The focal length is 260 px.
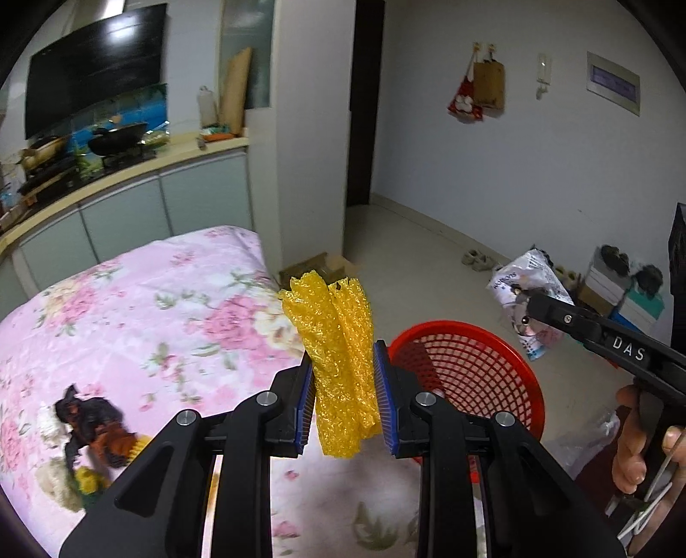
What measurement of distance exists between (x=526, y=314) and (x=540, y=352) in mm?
32

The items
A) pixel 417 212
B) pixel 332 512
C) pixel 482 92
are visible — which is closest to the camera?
pixel 332 512

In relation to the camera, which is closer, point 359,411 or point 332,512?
point 359,411

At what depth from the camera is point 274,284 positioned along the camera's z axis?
35.3 centimetres

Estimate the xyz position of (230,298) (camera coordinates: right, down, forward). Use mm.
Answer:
(-136, 16, 303)

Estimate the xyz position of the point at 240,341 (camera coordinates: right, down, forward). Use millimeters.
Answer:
(-104, 57, 252)

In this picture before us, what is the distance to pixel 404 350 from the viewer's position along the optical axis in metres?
0.291

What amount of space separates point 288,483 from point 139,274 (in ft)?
1.204

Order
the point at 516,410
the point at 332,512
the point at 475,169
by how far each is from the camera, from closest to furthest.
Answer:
the point at 332,512 → the point at 516,410 → the point at 475,169

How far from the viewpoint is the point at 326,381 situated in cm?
10.4

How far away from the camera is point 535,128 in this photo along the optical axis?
107.5cm

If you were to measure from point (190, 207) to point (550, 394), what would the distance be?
1.811 meters

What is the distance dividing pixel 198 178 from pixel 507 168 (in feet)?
5.769

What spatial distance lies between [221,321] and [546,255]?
1720mm

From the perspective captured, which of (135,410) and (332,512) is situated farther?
(135,410)

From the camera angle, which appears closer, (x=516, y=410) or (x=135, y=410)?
(x=135, y=410)

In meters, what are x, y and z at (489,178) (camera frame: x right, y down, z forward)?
(1.010, -0.729, 1.505)

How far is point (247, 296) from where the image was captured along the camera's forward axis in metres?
0.309

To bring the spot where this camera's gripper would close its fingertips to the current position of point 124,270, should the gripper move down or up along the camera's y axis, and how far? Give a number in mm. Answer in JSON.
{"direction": "up", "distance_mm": 59}

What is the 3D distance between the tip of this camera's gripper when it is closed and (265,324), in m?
0.166

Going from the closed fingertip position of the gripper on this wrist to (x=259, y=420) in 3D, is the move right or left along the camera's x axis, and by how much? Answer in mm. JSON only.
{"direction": "left", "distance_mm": 23}

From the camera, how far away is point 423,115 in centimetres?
164.5

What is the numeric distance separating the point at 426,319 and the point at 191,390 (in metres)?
1.194

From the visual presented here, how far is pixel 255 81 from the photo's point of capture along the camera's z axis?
0.743m

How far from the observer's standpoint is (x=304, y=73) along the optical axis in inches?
26.20

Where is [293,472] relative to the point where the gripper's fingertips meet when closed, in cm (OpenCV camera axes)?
(-3.6, 10.3, 2.7)

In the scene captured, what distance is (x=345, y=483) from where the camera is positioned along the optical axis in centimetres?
15.2
